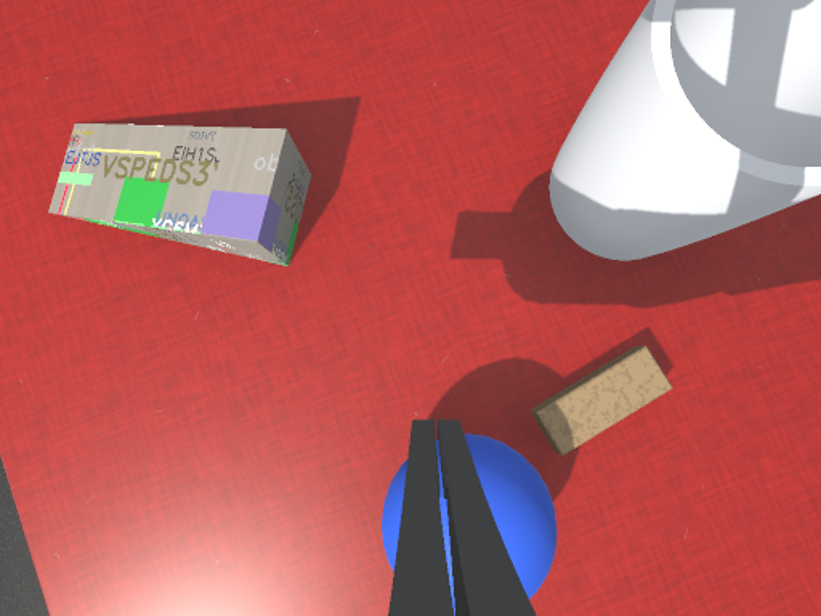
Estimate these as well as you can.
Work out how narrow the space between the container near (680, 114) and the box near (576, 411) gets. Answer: 39 mm
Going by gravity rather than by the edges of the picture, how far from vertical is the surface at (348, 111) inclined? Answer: 90°
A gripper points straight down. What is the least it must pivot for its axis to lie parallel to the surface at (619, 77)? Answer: 1°
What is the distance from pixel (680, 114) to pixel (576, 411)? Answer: 133 mm
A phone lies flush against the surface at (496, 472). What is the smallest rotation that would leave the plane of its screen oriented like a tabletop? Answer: 49°
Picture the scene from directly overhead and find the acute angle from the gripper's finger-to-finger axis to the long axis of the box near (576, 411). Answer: 31°
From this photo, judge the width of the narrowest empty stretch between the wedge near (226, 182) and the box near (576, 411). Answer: 130 mm
